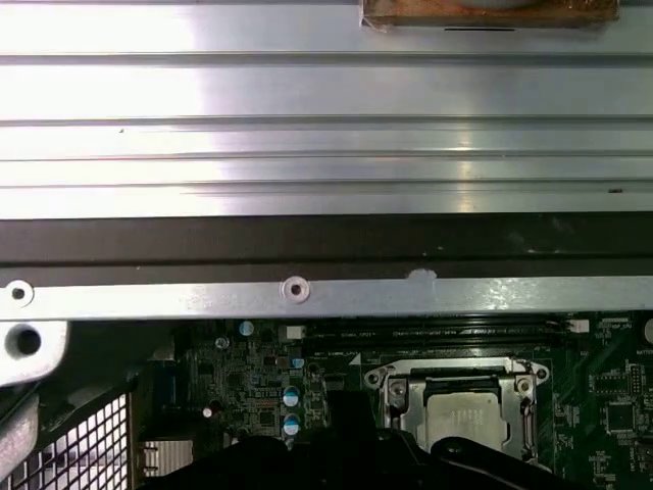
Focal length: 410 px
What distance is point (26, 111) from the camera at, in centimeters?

Roughly 24.3 cm.

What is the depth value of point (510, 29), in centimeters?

Looks like 25.3 cm.

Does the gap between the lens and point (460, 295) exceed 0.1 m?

No

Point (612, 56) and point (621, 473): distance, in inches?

About 9.8 in, straight-line.

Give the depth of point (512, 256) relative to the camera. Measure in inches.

Somewhere near 2.9 in.

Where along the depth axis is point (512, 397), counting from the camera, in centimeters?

That's 21.5 cm.

